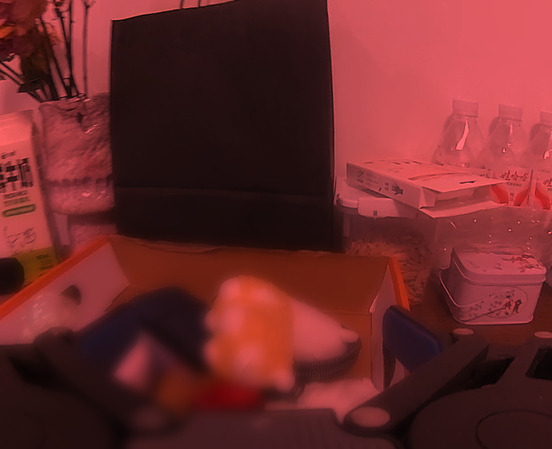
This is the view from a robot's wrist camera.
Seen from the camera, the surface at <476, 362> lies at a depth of 3.0 inches.
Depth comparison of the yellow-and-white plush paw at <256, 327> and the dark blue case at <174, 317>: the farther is the dark blue case.
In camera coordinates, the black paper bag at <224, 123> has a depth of 14.3 inches.
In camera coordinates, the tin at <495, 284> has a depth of 13.1 inches.
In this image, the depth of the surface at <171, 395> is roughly 10.8 inches.
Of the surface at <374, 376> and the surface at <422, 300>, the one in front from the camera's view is the surface at <374, 376>.
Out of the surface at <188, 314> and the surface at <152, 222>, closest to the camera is the surface at <188, 314>.
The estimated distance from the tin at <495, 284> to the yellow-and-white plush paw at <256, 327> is 10.2 inches.
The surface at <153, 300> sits 14.0 inches from the camera.
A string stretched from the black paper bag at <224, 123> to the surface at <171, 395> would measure 10.2 inches.
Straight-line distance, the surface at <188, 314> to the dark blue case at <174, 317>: 0.6 inches.
